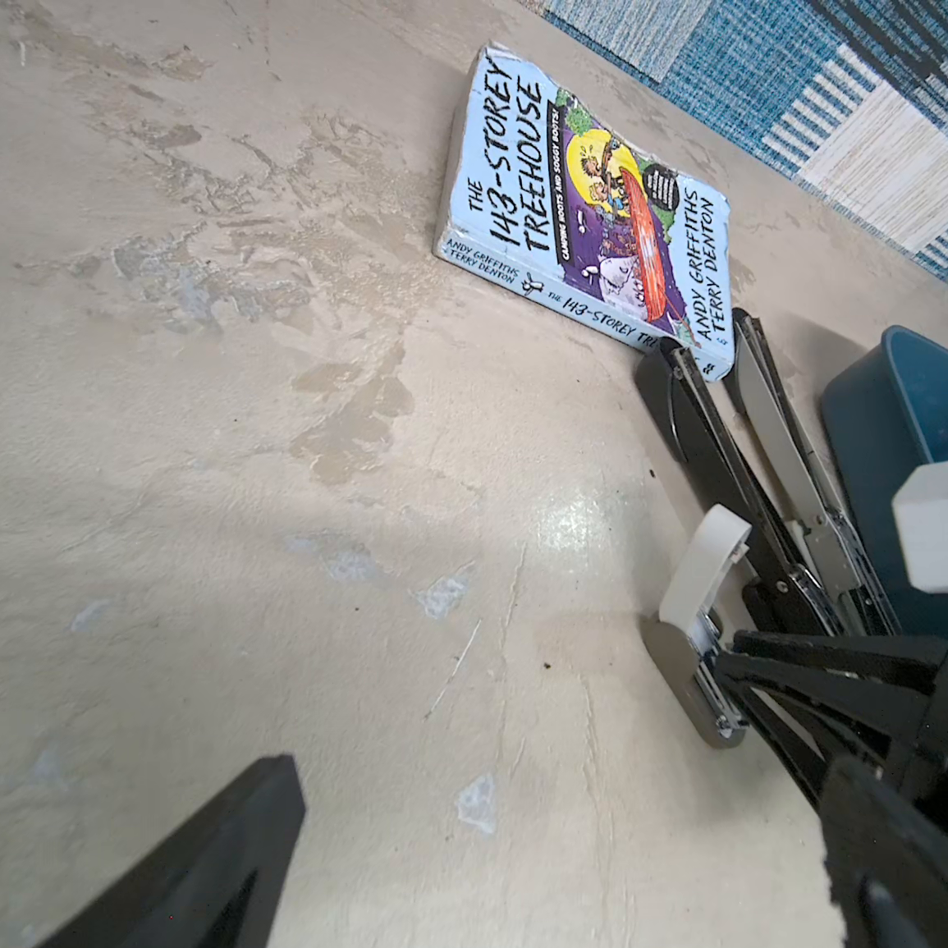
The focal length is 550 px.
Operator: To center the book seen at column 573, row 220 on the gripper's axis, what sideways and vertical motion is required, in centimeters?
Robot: Right by 1.4 centimetres, then up by 6.7 centimetres.
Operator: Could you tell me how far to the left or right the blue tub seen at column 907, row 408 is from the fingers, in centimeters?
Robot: Right by 23.4 centimetres.
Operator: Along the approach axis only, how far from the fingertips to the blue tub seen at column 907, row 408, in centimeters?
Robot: Around 27.5 centimetres.
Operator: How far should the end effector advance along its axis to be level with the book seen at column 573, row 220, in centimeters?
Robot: Around 28.7 centimetres.
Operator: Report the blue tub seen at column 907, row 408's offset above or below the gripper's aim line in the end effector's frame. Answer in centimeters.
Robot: Down by 3.7 centimetres.
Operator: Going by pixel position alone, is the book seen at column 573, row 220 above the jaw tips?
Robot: Yes.
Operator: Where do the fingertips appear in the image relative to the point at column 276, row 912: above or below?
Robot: Above.
